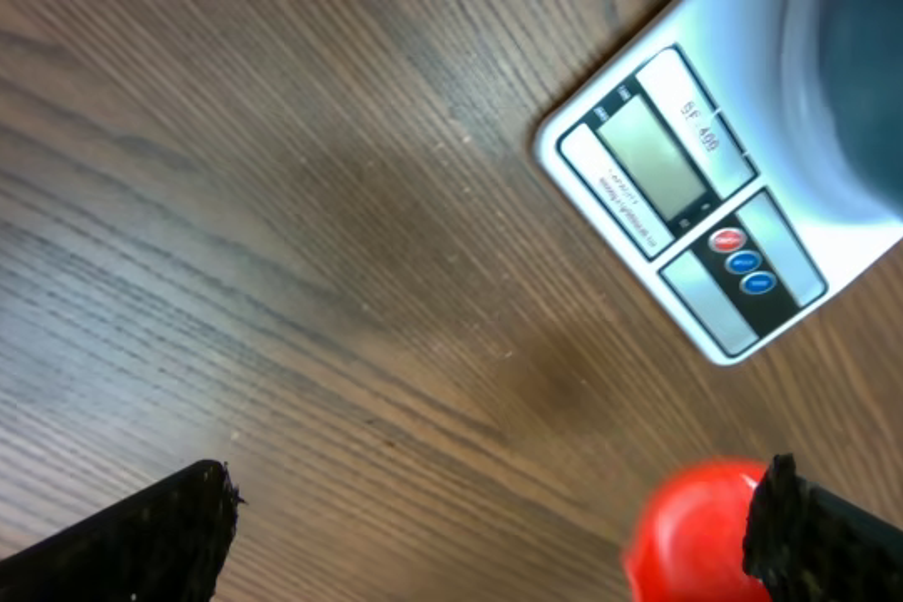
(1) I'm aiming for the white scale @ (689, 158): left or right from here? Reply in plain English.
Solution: In this image, the white scale @ (689, 158) sits on the gripper's right.
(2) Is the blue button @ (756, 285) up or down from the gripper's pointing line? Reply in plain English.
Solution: In gripper coordinates, the vertical direction toward the blue button @ (756, 285) is down.
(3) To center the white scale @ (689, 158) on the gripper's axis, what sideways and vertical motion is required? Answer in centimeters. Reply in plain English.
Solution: The in-plane displacement from the gripper axis to the white scale @ (689, 158) amounts to 7.5 cm to the right and 2.9 cm up.
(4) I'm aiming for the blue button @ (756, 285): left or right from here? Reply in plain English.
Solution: In this image, the blue button @ (756, 285) sits on the gripper's right.
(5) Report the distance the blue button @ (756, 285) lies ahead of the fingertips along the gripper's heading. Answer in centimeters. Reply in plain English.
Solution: Along the tool axis, the blue button @ (756, 285) sits beyond the tool tip by 15.3 cm.
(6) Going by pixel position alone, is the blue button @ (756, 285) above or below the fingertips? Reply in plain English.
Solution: In the photo, the blue button @ (756, 285) is above the fingertips.
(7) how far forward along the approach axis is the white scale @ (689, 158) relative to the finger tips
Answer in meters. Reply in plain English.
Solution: The forward distance from the fingertips along the tool axis to the white scale @ (689, 158) is 0.145 m.
